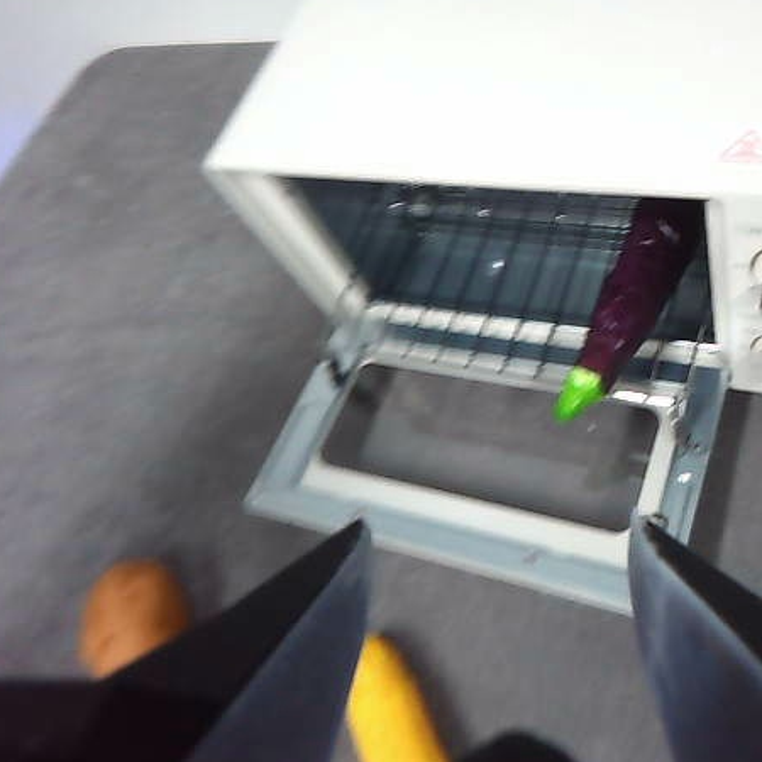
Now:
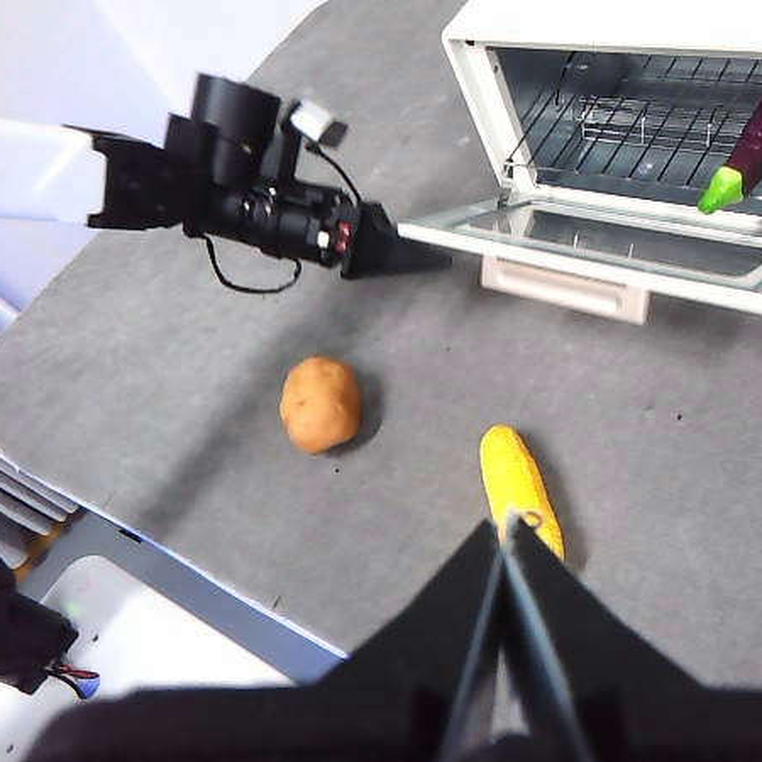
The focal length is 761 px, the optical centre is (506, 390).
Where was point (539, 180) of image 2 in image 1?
[372, 297]
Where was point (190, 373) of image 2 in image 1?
out of view
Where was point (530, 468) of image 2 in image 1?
[407, 705]
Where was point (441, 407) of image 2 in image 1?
hidden
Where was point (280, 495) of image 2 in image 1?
hidden
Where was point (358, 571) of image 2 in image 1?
out of view
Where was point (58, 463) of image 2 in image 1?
out of view
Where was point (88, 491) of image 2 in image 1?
out of view
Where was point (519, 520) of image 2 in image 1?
moved
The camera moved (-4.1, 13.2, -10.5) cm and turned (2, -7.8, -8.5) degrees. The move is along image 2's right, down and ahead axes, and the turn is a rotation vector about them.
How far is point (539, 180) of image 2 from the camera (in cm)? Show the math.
Same point in image 1: (372, 297)
Lens distortion: small
Without the rotation = (372, 297) rotated by (-2, 7.8, 8.5) degrees = (490, 314)
Disparity in y = 314 - 180 = 134 px
Pixels from centre = 314 - 390 = -76 px
Depth = (focal length * move down - pixels from centre * move ahead) / disparity = (761 * 13.2 - (-76) * (-10.5)) / 134 = (10045.2 - 798) / 134 = 9247.2 / 134 = 69.0 cm
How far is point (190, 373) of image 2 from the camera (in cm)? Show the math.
Same point in image 1: out of view, so can't triangulate
Depth by eye: about 74.9 cm
